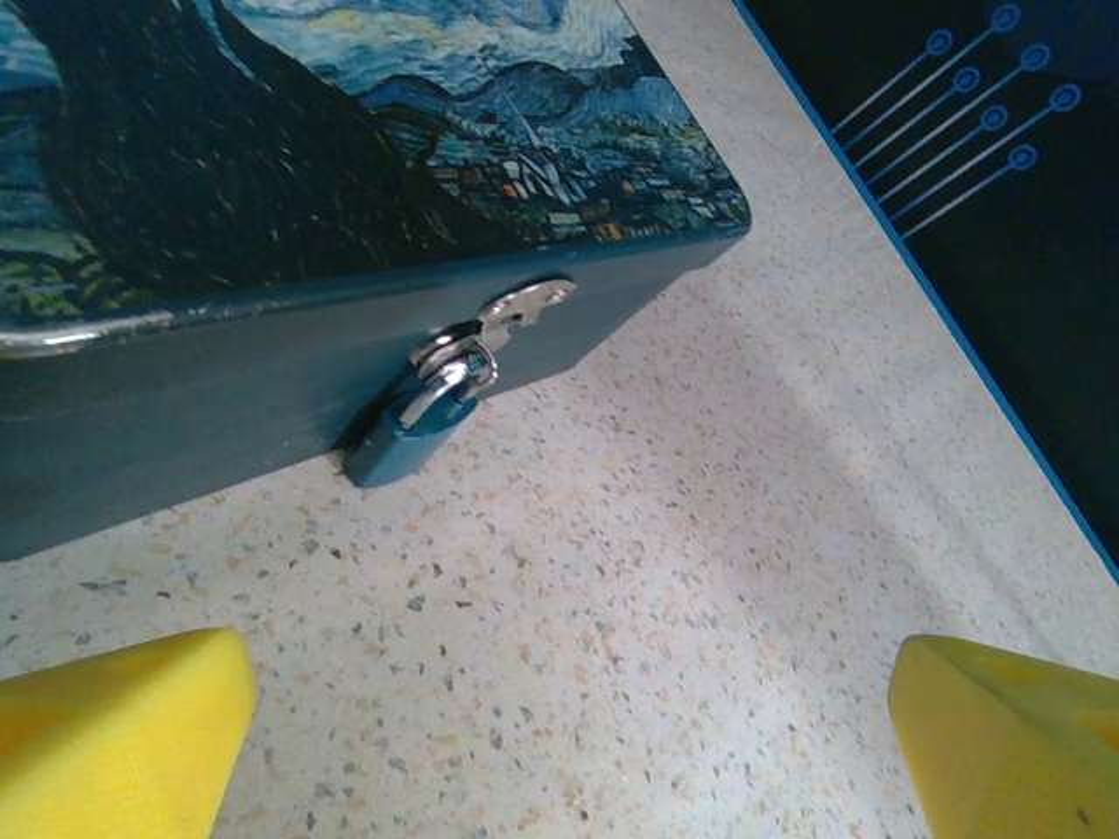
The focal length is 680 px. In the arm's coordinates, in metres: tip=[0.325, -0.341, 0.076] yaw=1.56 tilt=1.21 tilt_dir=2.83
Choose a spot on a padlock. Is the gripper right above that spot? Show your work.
Padlock: at (411, 429)
Going straight down, the gripper lands at: (376, 741)
Error right in the picture ~ -0.015 m (measured in the arm's xy plane; from this camera angle, the point appears right of the landing spot)
Error up in the picture ~ 0.053 m
Picture right, in the arm's axes = (cos(yaw), sin(yaw)) = (cos(1.56), sin(1.56)) = (0.011, 1.000)
Picture up, in the arm's axes = (-sin(yaw), cos(yaw)) = (-1.000, 0.011)
Move = error right * picture right + error up * picture up = -0.015 * (0.011, 1.000) + 0.053 * (-1.000, 0.011) = (-0.053, -0.014) m
Goal = tip + move = (0.325, -0.341) + (-0.053, -0.014) = (0.272, -0.355) m
Distance to move = sqrt((-0.053)**2 + (-0.014)**2) = 0.055 m
Lined up (within 0.02 m)? 0.055 >= 0.02, so no
